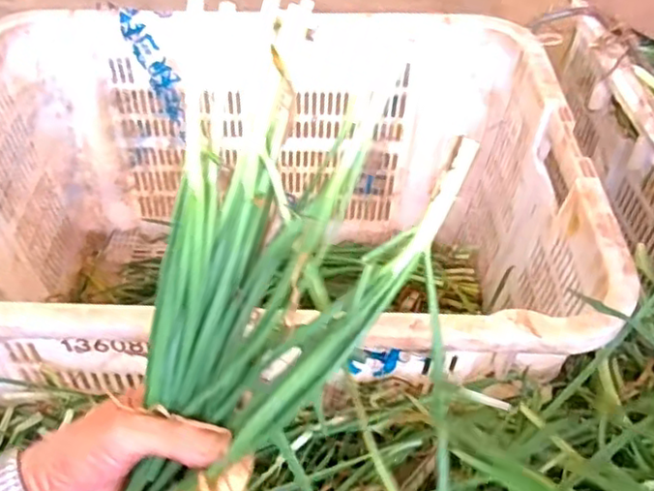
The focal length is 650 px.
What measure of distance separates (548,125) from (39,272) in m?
0.668

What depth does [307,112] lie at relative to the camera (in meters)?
0.879

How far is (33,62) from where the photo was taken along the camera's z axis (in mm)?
803

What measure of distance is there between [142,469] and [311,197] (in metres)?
0.696

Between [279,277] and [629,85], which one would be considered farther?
[629,85]

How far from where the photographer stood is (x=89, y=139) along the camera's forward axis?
900 mm

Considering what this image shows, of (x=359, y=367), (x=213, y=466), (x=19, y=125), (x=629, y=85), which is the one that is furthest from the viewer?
(x=19, y=125)

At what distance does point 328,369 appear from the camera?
324 mm

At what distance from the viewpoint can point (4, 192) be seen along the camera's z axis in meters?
0.780

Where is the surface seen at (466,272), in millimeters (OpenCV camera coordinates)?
(183, 36, 877)

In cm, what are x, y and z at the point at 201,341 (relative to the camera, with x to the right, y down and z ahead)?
(-6.7, 5.0, 33.6)

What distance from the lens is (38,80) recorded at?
0.820 m

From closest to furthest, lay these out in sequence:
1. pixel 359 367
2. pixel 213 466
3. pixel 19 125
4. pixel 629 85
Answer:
pixel 213 466
pixel 359 367
pixel 629 85
pixel 19 125

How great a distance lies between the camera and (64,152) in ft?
2.960

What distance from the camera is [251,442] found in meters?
0.317

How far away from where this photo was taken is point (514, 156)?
789 millimetres

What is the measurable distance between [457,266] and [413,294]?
8.3 centimetres

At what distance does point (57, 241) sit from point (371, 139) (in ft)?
1.571

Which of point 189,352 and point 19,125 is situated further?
point 19,125

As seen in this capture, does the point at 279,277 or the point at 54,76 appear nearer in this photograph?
the point at 279,277

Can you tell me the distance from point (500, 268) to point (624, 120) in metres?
0.218

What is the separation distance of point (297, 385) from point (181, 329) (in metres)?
0.067

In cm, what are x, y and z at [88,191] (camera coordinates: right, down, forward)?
(-36.8, -8.3, 97.2)
